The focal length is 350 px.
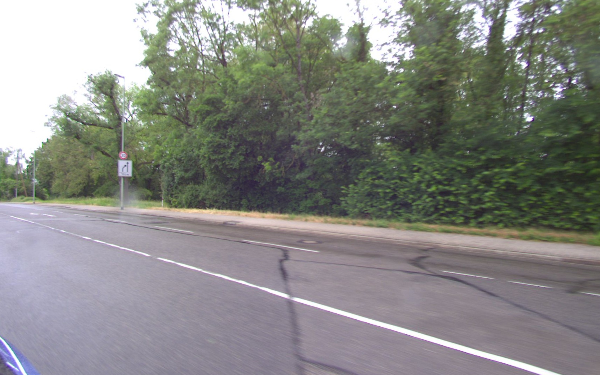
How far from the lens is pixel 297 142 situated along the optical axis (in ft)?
70.3

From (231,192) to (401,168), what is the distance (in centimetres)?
1373

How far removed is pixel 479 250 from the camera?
9.21 meters

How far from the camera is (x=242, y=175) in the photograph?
22.3 m

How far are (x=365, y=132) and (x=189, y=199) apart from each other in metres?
15.4

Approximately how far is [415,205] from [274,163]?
1262 cm

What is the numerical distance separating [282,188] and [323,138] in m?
7.17

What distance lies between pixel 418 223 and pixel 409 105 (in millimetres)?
4624

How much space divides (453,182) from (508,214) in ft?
6.61

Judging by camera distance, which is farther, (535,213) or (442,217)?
(442,217)

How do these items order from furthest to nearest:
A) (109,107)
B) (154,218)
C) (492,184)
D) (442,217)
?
(109,107) → (154,218) → (442,217) → (492,184)

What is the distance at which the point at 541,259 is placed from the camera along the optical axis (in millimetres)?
8208

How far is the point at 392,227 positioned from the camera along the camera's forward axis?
13449 mm

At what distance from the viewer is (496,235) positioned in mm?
10967

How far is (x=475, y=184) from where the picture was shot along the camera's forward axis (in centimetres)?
1253

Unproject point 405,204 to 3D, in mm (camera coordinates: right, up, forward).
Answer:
(4390, -671, 14656)

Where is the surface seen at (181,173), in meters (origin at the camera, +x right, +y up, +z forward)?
(-9.27, 1.09, 26.92)

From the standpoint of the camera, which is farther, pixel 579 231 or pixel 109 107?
pixel 109 107

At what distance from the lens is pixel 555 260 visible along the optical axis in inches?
319

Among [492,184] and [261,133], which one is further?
[261,133]

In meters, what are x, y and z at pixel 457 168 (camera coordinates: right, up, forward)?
(5.76, 0.67, 12.96)

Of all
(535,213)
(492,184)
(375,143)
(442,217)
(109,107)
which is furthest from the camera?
(109,107)

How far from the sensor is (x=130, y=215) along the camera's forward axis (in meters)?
24.0
